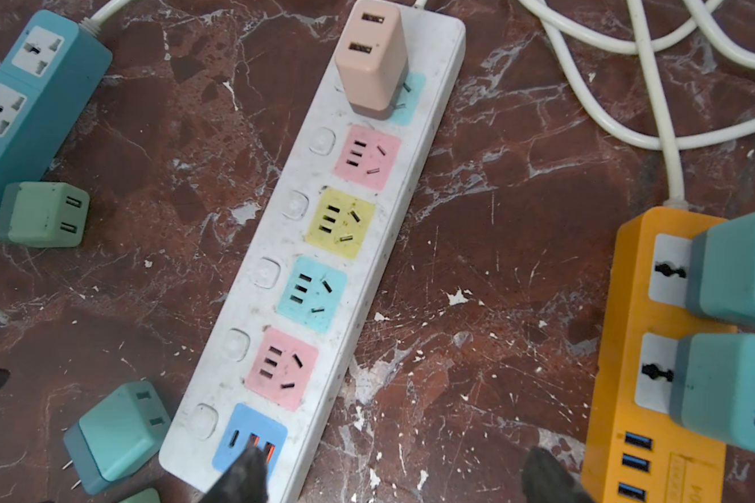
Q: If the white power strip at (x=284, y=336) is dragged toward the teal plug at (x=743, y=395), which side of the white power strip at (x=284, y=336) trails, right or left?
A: left
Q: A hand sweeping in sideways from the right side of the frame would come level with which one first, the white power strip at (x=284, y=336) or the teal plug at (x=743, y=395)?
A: the teal plug
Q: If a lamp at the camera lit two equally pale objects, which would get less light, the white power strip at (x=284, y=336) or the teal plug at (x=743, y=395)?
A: the white power strip
